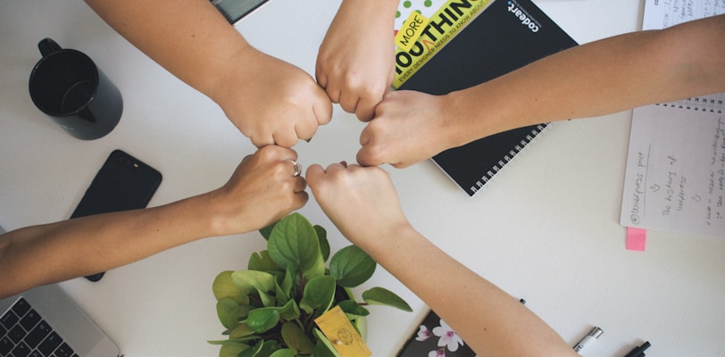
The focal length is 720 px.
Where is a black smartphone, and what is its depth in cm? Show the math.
Location: (119, 188)
Endpoints: (86, 278), (142, 161)
Span in pixels = √((142 − 86)² + (278 − 161)²) = 130 px
True span ≈ 14.2 cm
Distance from the camera = focal length × true span / span in pixels = 720 × 14.2 / 130 = 78.6 cm
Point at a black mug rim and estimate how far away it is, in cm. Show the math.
Location: (51, 58)
Endpoints: (37, 106), (89, 57)
Span in pixels = √((89 − 37)² + (106 − 57)²) = 71 px
True span ≈ 7.5 cm
Distance from the camera = focal length × true span / span in pixels = 720 × 7.5 / 71 = 76.1 cm
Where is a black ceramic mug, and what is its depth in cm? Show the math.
Location: (74, 92)
Endpoints: (37, 44), (110, 131)
Span in pixels = √((110 − 37)² + (131 − 44)²) = 114 px
True span ≈ 12.0 cm
Distance from the camera = focal length × true span / span in pixels = 720 × 12.0 / 114 = 75.8 cm
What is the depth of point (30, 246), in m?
0.726
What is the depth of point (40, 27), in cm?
81.8
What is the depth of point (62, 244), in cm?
71.8
